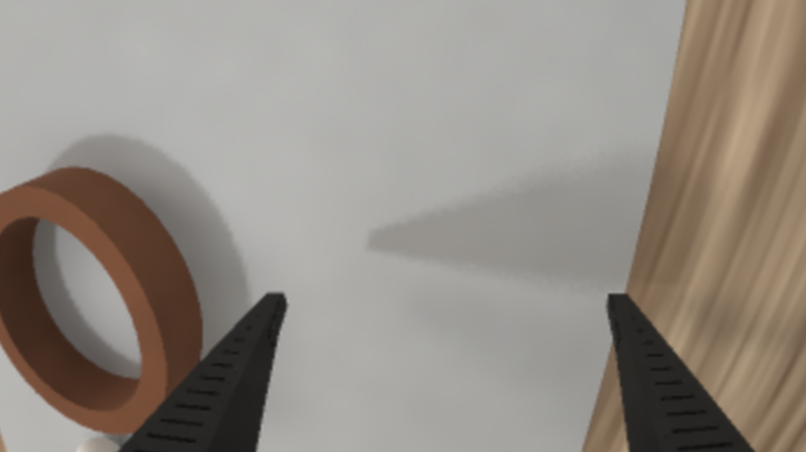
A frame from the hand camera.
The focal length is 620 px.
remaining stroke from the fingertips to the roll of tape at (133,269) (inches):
0.3
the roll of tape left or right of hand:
left
